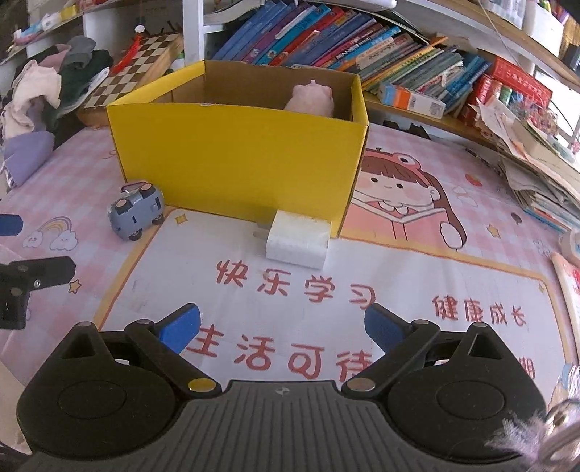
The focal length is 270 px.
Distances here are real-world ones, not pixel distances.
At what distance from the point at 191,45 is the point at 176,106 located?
1.339ft

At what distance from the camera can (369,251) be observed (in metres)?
0.255

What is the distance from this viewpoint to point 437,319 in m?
0.205

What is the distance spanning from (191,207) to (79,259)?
13.5 cm

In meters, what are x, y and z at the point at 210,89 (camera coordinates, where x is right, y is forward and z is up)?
(-0.110, 0.373, 0.241)

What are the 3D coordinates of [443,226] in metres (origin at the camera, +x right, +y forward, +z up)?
(0.201, 0.290, 0.018)

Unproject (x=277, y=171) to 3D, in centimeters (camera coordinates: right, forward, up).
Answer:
(-0.2, 21.9, 5.7)

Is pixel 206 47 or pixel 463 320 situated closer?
pixel 463 320

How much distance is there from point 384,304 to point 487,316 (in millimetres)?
121

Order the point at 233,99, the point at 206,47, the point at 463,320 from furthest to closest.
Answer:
the point at 206,47, the point at 233,99, the point at 463,320

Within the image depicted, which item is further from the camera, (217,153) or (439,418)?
(217,153)

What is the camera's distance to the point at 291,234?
0.743 feet

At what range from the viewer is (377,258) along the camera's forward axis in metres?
0.249

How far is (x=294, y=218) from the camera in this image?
238mm

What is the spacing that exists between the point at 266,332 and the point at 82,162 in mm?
402

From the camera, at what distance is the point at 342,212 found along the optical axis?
0.236m

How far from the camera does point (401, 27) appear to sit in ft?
1.305

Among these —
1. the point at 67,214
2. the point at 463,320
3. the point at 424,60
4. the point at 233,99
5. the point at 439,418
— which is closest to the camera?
the point at 439,418

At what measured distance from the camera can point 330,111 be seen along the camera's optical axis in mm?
318

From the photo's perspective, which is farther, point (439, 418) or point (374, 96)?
point (374, 96)

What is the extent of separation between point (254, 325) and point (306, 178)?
4.87 inches

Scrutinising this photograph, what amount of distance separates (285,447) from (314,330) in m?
0.166

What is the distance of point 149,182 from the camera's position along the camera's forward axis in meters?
0.259
